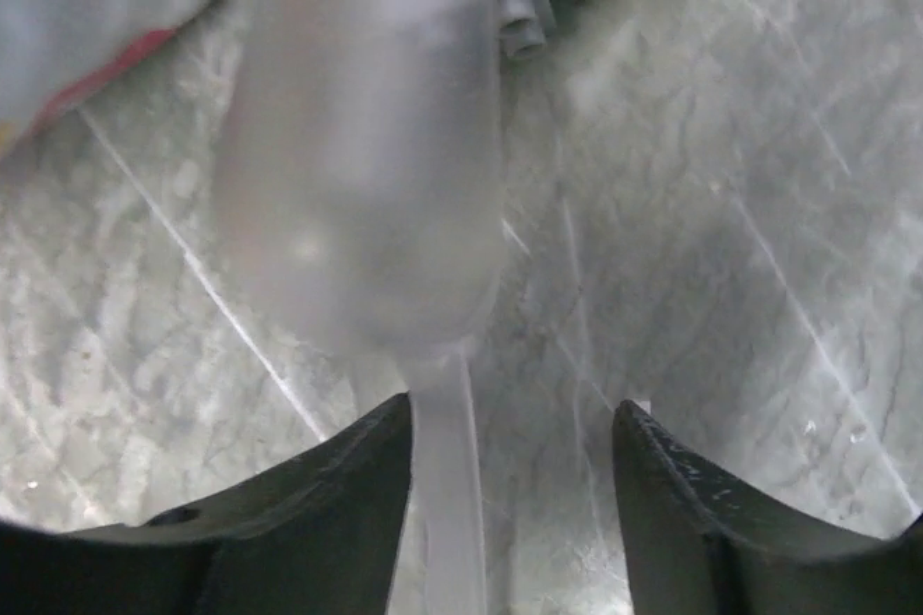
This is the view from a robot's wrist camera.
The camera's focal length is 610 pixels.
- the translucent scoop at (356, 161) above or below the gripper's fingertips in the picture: Above.
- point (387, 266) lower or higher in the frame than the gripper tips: Higher.
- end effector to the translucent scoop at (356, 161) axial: 1 inch.
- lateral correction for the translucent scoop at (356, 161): Left.
